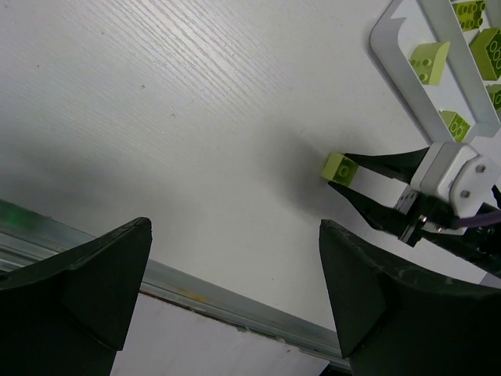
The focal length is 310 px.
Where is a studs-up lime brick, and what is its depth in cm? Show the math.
Pixel: (428, 58)
Edges: (422, 83), (432, 43)
Apparent size = sqrt((432 - 422)**2 + (83 - 43)**2) = 41 px
Physical size ~ 4.5 cm
Depth = focal length * physical size / apparent size = 310 * 4.5 / 41 = 34.0 cm
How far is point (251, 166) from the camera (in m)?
0.33
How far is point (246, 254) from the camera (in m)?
0.37
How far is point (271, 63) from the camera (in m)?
0.30
